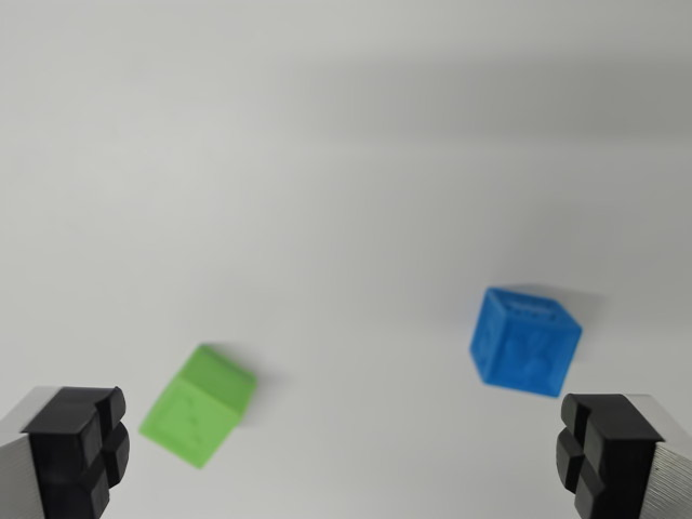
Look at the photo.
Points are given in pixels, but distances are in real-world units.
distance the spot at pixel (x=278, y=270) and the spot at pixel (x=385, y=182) 104 mm
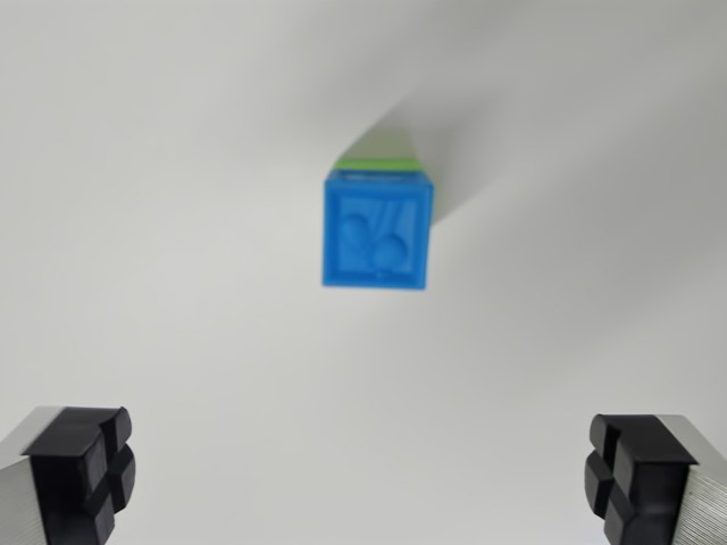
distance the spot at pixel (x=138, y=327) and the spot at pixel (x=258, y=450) 130 mm
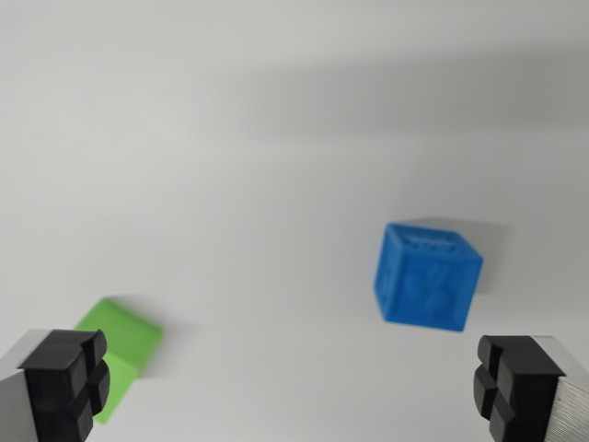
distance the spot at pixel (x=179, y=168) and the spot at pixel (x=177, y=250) 64 mm
